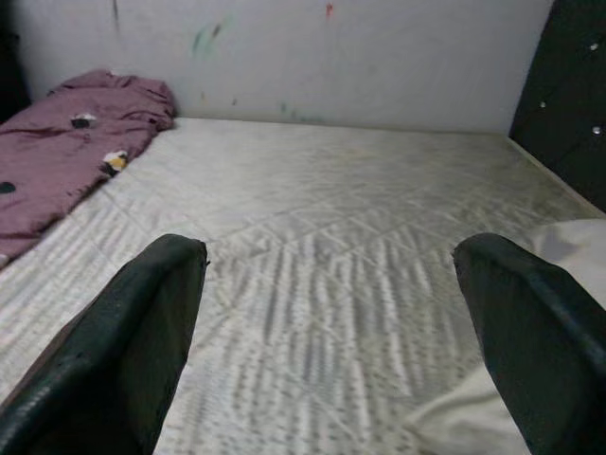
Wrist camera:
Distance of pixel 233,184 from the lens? 994 mm from the camera.
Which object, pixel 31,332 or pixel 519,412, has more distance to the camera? Pixel 31,332.
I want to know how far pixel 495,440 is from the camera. 375 mm from the camera.
